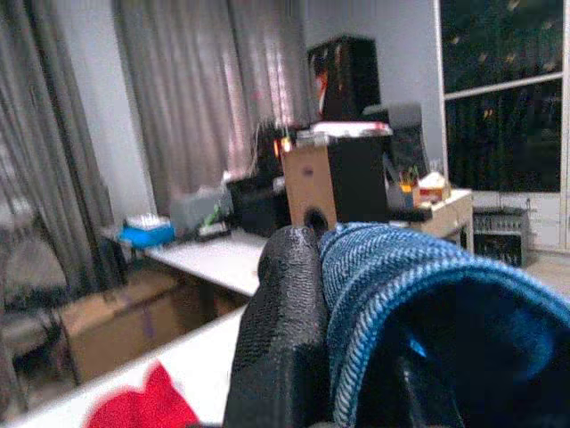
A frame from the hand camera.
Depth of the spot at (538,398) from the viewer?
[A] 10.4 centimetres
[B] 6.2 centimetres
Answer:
[B]
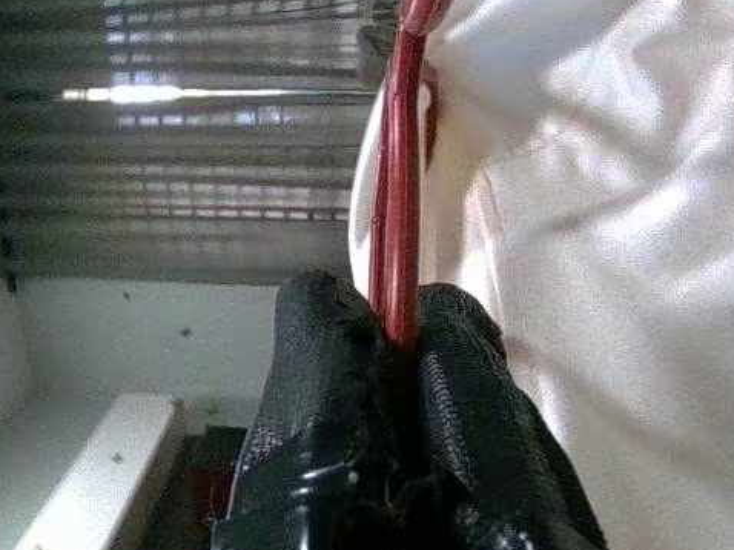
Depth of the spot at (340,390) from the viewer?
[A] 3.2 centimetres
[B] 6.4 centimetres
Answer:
[B]
